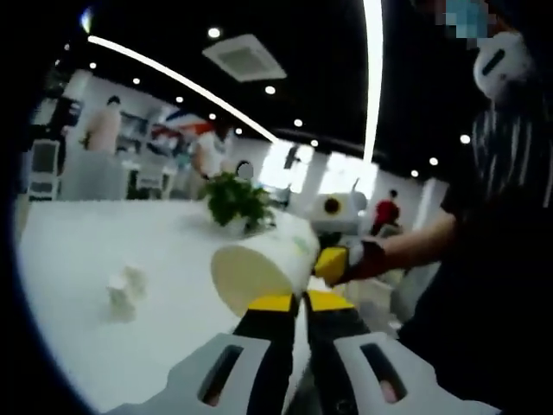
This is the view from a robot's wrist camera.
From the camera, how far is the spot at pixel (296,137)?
5.706m.
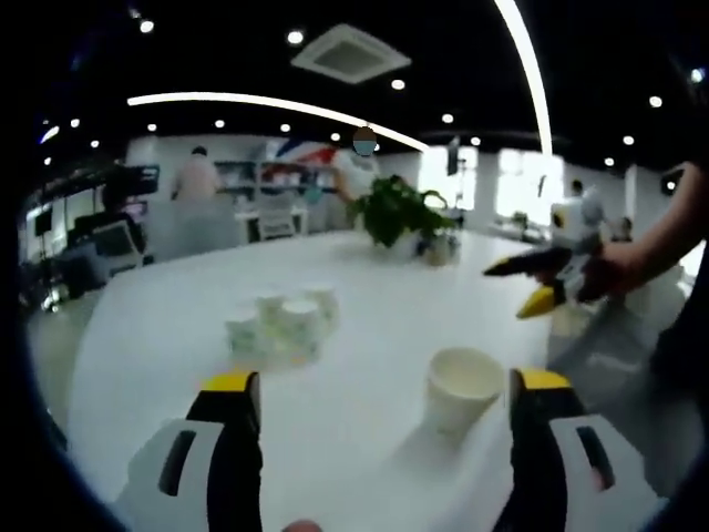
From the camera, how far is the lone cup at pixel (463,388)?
0.185m.
